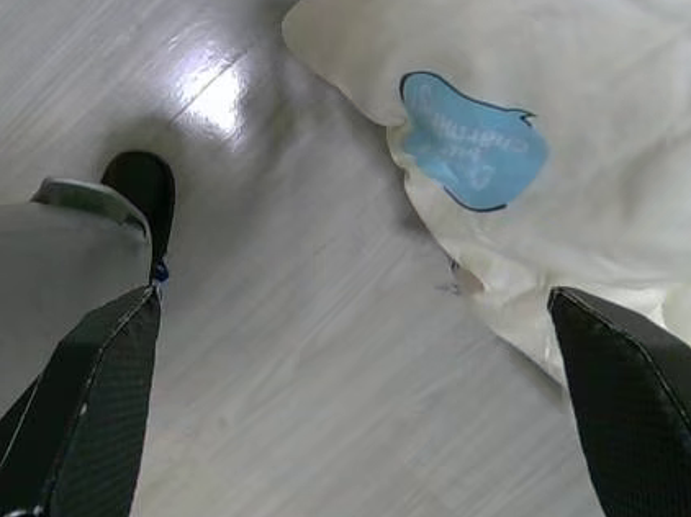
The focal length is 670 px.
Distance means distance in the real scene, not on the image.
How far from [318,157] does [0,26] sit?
30.8 cm

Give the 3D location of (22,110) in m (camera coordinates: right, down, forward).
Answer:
(-0.296, -0.135, 0.576)

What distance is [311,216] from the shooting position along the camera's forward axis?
644 millimetres

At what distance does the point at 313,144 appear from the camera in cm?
62.4

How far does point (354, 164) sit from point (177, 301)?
8.82 inches

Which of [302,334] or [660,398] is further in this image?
[302,334]

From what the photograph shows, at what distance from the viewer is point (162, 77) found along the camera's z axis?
589mm

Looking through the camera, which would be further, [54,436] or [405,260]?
[405,260]

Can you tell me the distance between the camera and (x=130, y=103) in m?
0.59

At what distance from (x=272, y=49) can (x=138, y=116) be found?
13.9cm

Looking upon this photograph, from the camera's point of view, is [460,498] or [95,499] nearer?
[95,499]

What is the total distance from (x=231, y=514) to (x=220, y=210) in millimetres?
356

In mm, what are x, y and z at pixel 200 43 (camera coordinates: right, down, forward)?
(-132, -197, 584)

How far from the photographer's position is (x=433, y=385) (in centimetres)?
73.8

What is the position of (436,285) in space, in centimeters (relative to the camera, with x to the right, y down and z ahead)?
(9.3, 2.7, 69.5)

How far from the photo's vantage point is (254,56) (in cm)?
59.4

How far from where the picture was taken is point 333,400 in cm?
71.9

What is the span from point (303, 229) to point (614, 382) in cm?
56.1

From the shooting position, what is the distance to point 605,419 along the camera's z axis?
0.10 metres

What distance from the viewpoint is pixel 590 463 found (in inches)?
4.13

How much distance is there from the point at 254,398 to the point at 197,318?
0.360 ft
